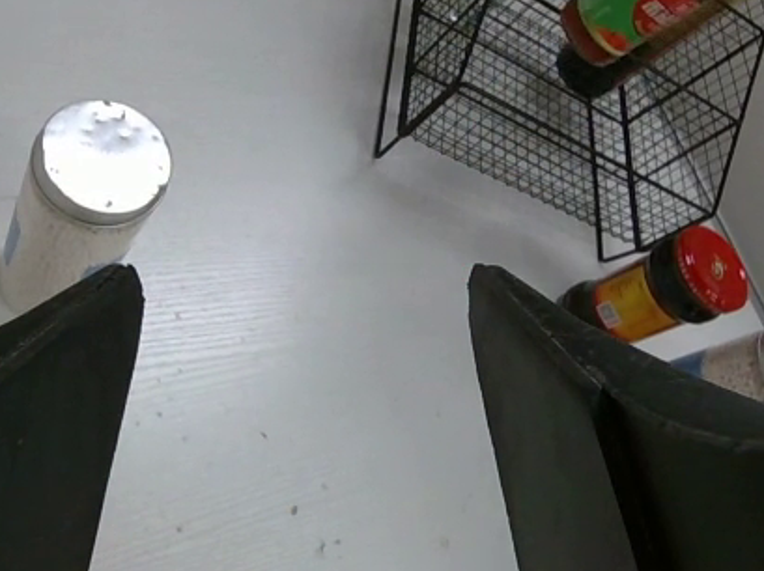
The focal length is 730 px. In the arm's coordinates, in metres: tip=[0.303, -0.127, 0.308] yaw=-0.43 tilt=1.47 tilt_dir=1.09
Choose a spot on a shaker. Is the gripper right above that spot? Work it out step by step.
Shaker: at (84, 198)
Where the gripper would land: (59, 505)
Offset right in the picture ~ -0.032 m (measured in the arm's xy plane; from this camera angle, the point appears right of the landing spot)
Offset up in the picture ~ 0.090 m
Picture right, in the arm's axes = (cos(yaw), sin(yaw)) = (cos(-0.43), sin(-0.43)) = (0.909, -0.417)
Picture up, in the arm's axes = (-sin(yaw), cos(yaw)) = (0.417, 0.909)
Move = offset right * picture right + offset up * picture up = -0.032 * (0.909, -0.417) + 0.090 * (0.417, 0.909) = (0.008, 0.095) m
Target = tip + move = (0.303, -0.127) + (0.008, 0.095) = (0.311, -0.032) m
Length of the move = sqrt(0.008**2 + 0.095**2) = 0.095 m
Lined up (within 0.02 m)? 0.095 >= 0.02, so no
